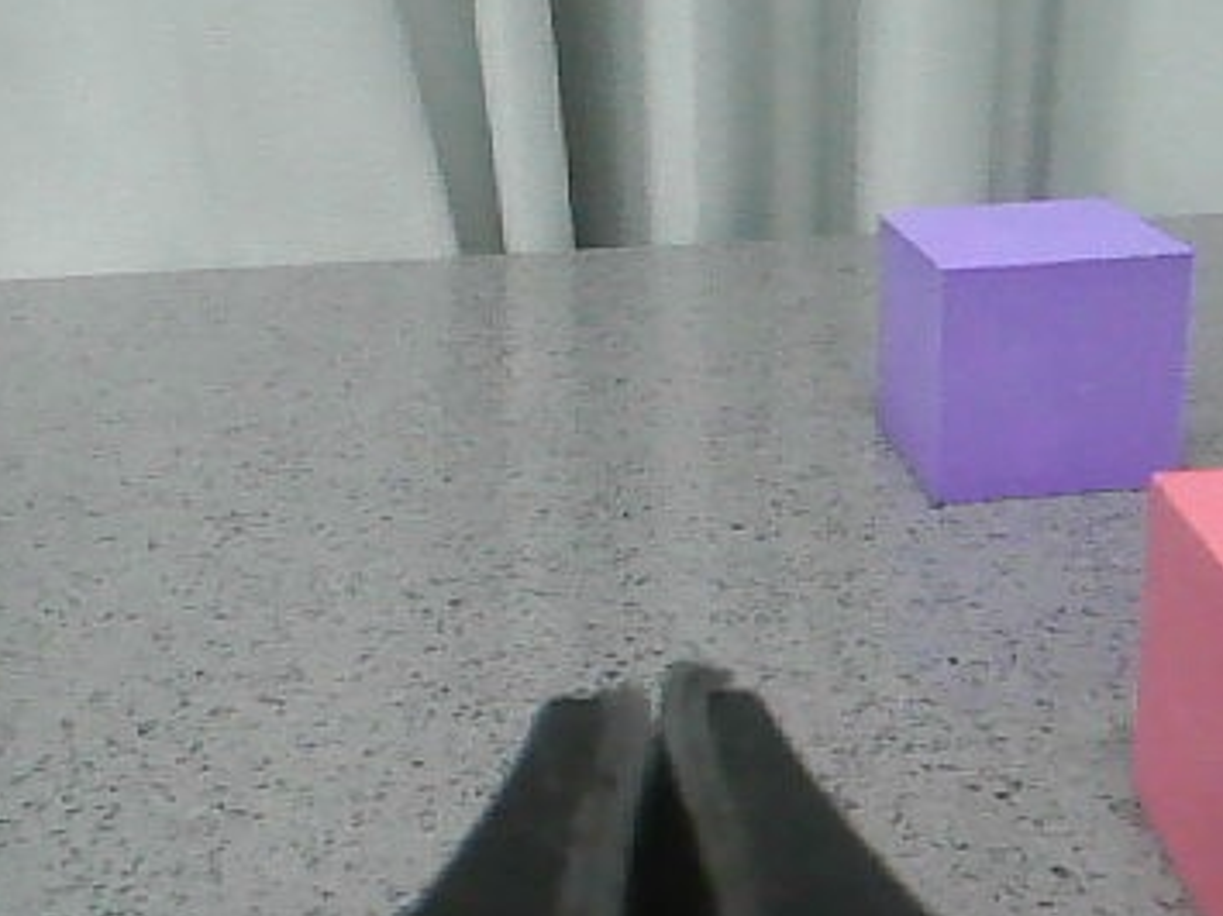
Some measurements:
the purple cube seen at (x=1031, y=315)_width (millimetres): 78
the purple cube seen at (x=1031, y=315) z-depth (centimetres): 39.7
